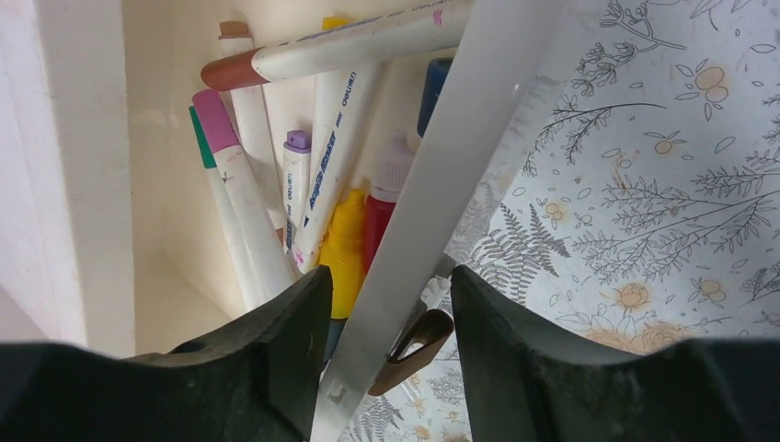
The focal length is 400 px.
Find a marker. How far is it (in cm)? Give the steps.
Position in the image: (271, 271)
Opposite edges: (230, 197), (257, 186)
Size in the image = √((257 - 230)² + (197 - 186)²) = 29 px
Actual size ≈ 1.3 cm
Depth = focal length · actual size / size in the image = 400 · 1.3 / 29 = 17.9 cm
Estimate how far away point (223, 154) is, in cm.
17.4
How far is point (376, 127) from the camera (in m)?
0.145
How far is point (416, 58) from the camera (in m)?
0.129
